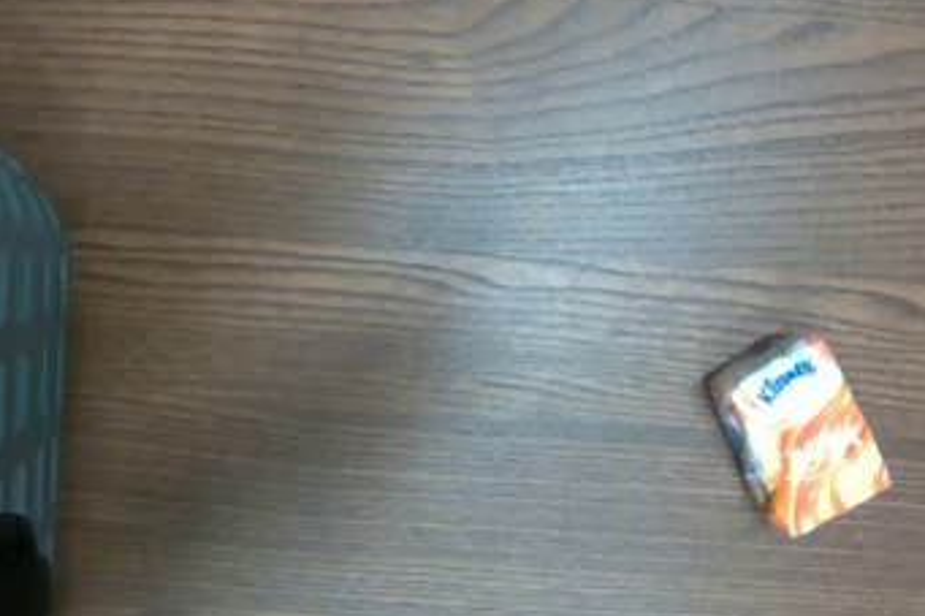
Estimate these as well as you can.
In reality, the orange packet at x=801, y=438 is 2 inches wide.
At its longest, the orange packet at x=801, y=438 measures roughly 3 inches.
